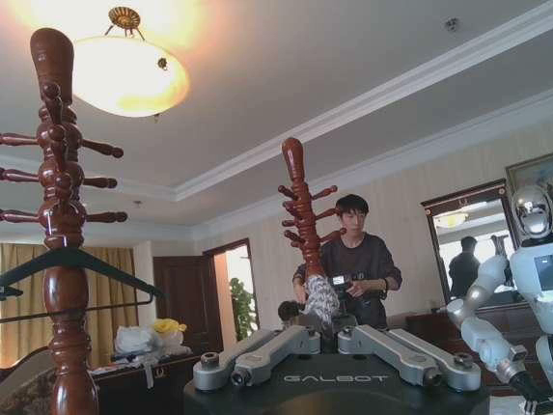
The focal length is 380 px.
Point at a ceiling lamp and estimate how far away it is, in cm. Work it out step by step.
Pixel: (125, 76)
Edge pixels: (92, 38), (158, 113)
Apparent span = √((158 - 92)² + (113 - 38)²) = 100 px
Physical span ≈ 46.2 cm
Distance = focal length · physical span / apparent span = 380 · 46.2 / 100 = 175.6 cm
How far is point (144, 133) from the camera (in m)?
3.046
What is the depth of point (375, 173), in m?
4.015
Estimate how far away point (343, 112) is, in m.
3.095
